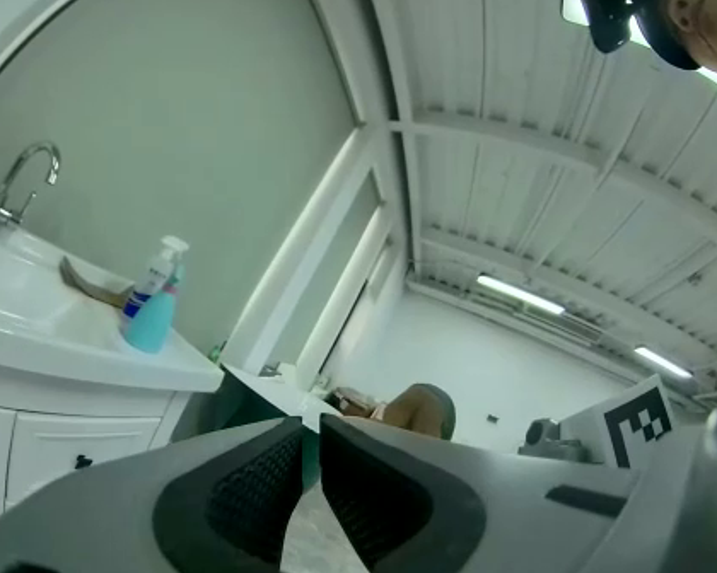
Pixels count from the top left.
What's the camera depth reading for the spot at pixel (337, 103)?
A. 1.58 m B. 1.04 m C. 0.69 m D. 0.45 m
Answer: A. 1.58 m
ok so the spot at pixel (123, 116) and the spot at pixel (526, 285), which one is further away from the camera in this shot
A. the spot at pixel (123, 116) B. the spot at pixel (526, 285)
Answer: B. the spot at pixel (526, 285)
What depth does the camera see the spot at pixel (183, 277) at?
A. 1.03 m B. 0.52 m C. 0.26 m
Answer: A. 1.03 m
